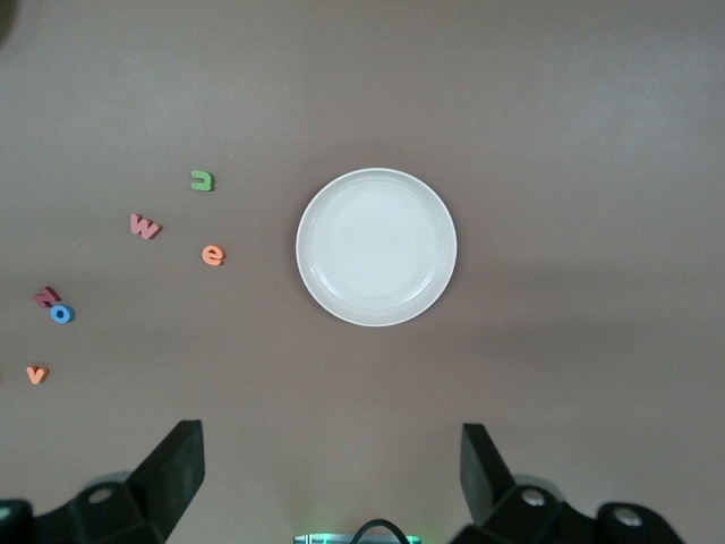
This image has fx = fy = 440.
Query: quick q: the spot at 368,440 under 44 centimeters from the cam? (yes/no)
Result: No.
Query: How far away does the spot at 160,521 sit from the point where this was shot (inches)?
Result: The spot at 160,521 sits about 4.7 inches away.
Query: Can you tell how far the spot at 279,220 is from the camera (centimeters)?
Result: 55.8 centimeters from the camera.
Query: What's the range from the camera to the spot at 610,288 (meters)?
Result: Maybe 0.576 meters.
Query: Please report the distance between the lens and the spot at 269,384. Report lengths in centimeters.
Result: Around 61.1 centimeters.
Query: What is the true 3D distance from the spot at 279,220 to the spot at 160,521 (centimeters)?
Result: Best guess: 46.2 centimeters.
